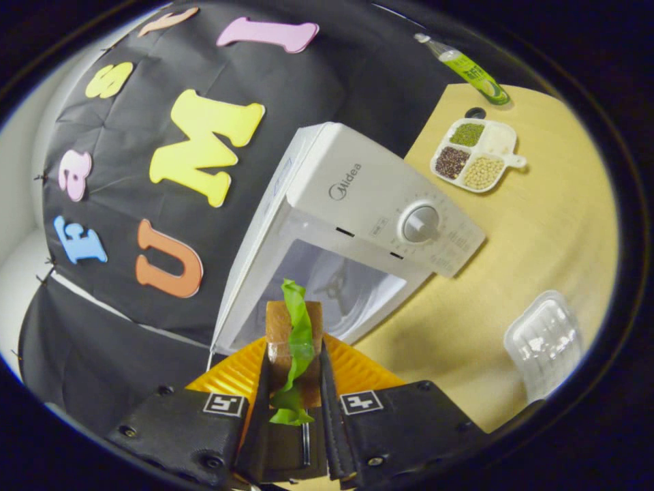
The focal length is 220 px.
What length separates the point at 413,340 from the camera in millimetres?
277

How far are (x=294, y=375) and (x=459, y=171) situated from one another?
38.0 centimetres

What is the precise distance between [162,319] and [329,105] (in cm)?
117.1

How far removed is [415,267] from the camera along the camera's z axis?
0.270m

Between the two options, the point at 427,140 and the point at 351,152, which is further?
the point at 427,140

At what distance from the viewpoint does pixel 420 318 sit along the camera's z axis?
0.286 meters

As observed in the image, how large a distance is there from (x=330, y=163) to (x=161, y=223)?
669 mm

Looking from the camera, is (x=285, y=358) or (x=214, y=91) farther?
(x=214, y=91)

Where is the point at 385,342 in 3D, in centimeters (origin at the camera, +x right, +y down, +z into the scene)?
(10.4, 17.8, 32.0)

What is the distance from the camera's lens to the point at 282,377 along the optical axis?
9.9 cm

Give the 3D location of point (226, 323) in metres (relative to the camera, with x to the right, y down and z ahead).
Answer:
(-0.142, 0.130, 0.275)

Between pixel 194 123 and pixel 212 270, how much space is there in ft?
1.819

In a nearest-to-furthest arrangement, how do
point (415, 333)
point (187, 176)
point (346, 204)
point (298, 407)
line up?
point (298, 407)
point (346, 204)
point (415, 333)
point (187, 176)

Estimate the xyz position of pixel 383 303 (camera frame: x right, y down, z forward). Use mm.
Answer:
(91, 101, 323)

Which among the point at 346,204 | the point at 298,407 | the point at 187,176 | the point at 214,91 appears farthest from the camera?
the point at 187,176

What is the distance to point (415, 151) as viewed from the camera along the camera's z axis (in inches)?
16.94

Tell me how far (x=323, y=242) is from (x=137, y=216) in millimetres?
699

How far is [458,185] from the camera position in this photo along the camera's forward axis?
29.6 centimetres

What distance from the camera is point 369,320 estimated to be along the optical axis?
0.342m

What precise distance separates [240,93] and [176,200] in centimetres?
40.9

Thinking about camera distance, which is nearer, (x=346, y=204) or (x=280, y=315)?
(x=280, y=315)

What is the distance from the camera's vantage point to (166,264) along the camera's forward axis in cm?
63.4

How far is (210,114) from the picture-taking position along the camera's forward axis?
0.435m
